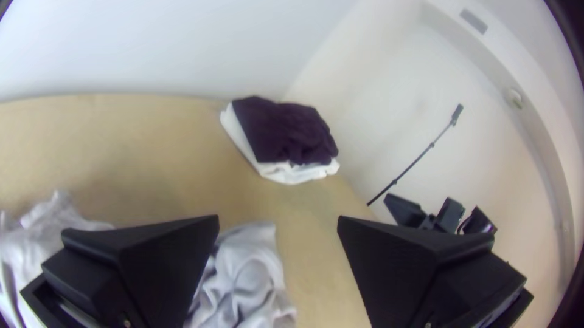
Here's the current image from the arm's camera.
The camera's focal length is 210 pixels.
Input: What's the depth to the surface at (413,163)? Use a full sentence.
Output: The surface at (413,163) has a depth from the camera of 993 millimetres.
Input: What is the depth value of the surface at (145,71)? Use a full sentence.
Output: The surface at (145,71) lies at roughly 470 millimetres from the camera.
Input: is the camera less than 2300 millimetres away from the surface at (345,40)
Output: yep
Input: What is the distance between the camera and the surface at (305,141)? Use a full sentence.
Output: The photo places the surface at (305,141) at a depth of 436 millimetres.
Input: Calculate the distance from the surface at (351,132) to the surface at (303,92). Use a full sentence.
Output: Taking depth into account, the surface at (351,132) and the surface at (303,92) are 765 millimetres apart.
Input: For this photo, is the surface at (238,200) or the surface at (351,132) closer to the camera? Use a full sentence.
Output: Out of the surface at (238,200) and the surface at (351,132), closest to the camera is the surface at (238,200).
